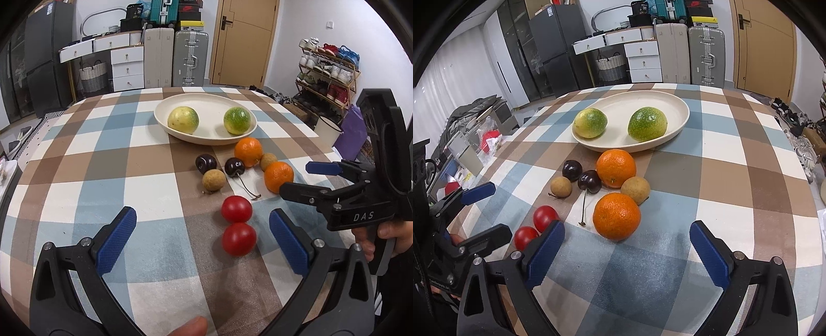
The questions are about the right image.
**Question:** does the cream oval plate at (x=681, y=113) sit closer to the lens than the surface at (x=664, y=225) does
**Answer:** No

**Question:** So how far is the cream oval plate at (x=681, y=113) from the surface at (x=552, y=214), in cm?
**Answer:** 24.6 centimetres

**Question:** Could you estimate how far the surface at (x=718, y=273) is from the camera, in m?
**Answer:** 0.062 metres

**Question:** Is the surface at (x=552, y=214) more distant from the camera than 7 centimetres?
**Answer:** Yes

